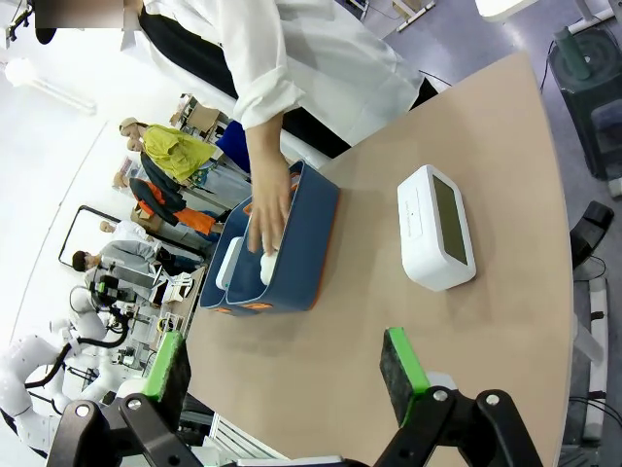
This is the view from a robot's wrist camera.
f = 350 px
measured depth of the surface at column 343, row 248:
588mm
true distance the surface at column 555, row 311 to the surface at column 397, row 169:
347mm
line length the surface at column 58, row 159 to the surface at column 343, row 248:
4910mm
larger camera distance the surface at column 555, row 311 or the surface at column 58, row 159:
the surface at column 58, row 159
estimated depth of the surface at column 180, row 302:
2293mm
